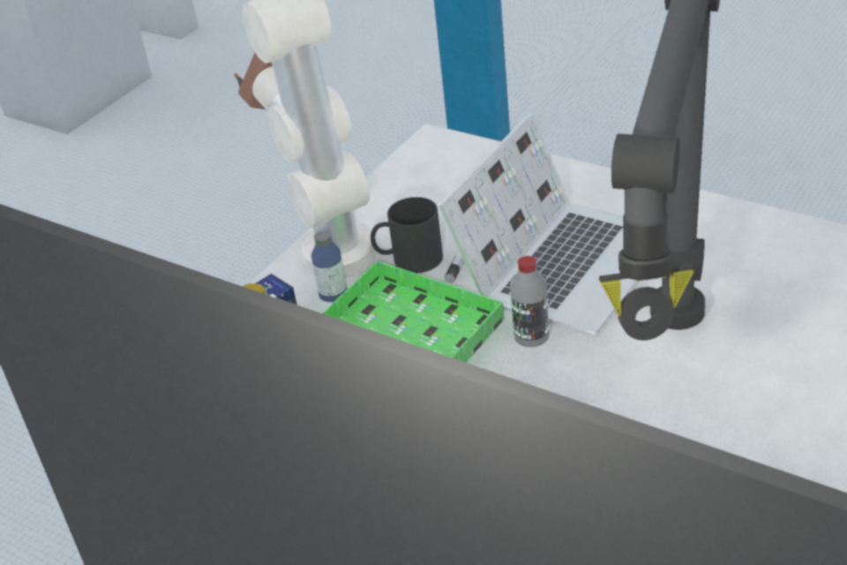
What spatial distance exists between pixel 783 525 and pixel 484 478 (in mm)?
335

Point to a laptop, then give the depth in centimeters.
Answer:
(538, 225), 228.2 centimeters

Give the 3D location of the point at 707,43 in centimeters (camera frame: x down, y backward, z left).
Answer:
(-35.4, -184.3, -42.0)

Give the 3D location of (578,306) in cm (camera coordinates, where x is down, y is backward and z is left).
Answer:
(4.1, -211.8, -26.4)

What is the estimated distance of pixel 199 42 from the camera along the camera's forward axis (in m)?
4.786

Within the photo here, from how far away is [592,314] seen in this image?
2098 millimetres

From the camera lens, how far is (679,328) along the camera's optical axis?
205.6 cm

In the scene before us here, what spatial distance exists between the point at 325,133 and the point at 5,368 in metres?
0.662

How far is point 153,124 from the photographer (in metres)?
4.319

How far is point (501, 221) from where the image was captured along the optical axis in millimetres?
2200

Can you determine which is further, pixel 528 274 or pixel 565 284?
pixel 565 284

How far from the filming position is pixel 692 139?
1.902 m

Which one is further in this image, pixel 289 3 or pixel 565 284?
pixel 565 284

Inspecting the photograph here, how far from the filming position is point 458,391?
1.271 metres

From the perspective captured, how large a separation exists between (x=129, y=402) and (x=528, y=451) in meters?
0.655

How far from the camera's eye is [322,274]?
217.9 cm

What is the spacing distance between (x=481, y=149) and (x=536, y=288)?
635mm

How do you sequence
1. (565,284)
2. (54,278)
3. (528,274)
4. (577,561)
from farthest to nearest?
(565,284), (528,274), (54,278), (577,561)
